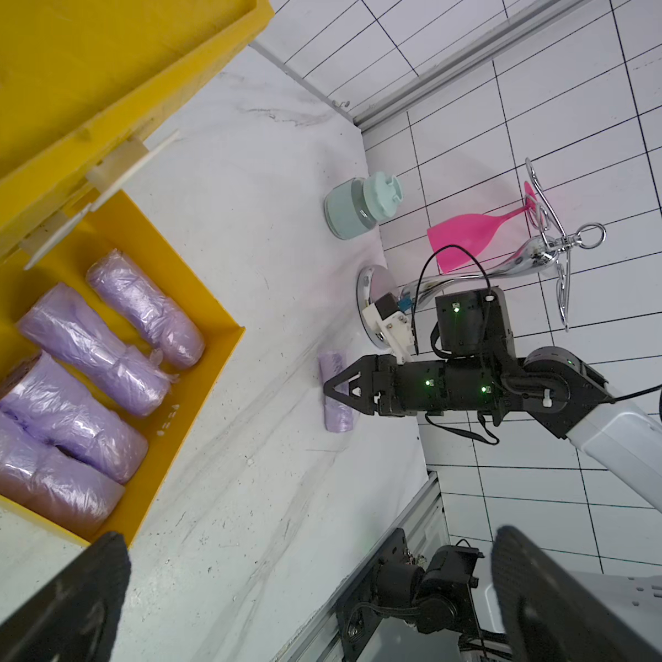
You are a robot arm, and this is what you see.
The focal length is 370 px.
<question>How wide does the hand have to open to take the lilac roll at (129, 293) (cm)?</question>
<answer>about 3.5 centimeters</answer>
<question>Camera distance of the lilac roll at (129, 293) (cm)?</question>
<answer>about 29.5 centimeters</answer>
